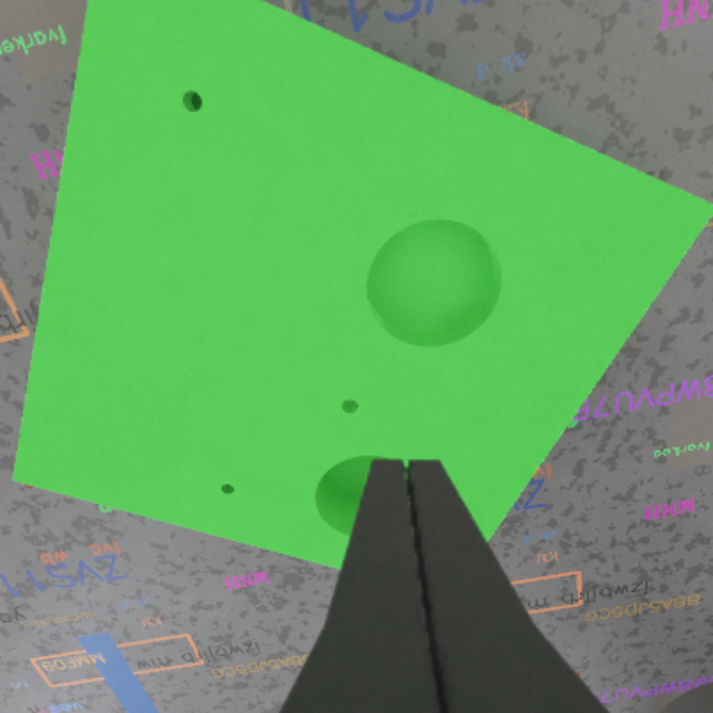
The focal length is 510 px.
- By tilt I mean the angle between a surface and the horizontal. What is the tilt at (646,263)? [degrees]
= 0
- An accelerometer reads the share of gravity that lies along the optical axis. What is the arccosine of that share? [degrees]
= 28
